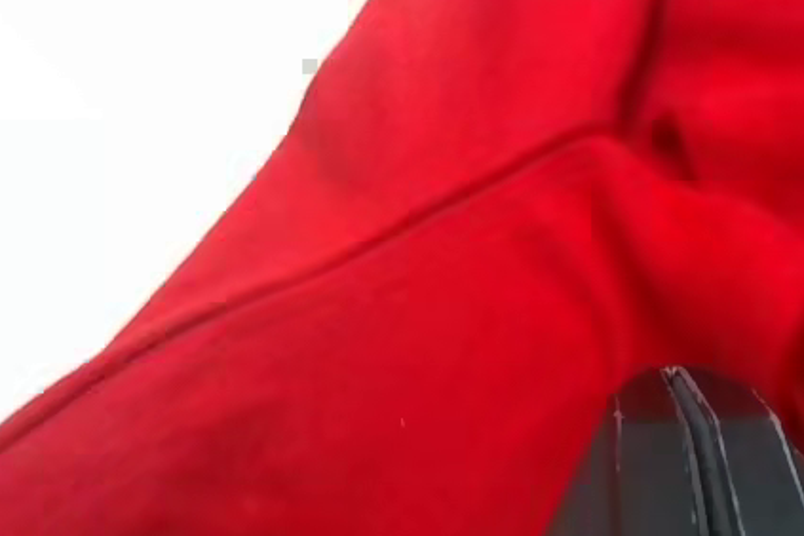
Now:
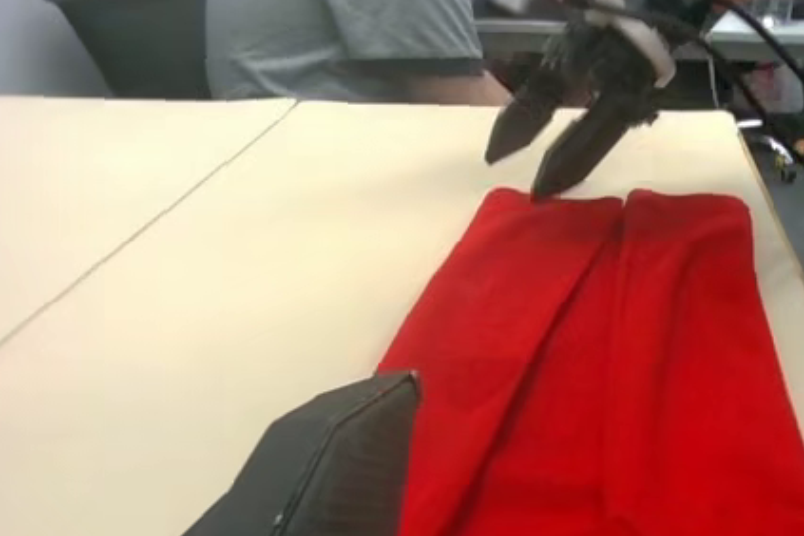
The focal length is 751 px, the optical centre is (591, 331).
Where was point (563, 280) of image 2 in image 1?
out of view
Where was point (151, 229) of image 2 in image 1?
out of view
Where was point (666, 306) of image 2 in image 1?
out of view
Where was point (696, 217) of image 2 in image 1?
out of view
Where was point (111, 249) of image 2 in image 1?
out of view
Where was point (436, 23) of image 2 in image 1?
out of view
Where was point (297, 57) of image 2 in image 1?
out of view
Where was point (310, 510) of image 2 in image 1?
on the gripper
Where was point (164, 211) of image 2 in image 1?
out of view
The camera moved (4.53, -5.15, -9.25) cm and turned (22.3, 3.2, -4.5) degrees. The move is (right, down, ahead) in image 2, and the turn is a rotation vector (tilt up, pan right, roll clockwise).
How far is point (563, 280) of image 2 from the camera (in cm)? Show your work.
Same point in image 1: out of view, so can't triangulate
Depth ≈ 38.9 cm
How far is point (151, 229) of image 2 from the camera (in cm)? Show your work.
Same point in image 1: out of view, so can't triangulate
Depth ≈ 45.9 cm
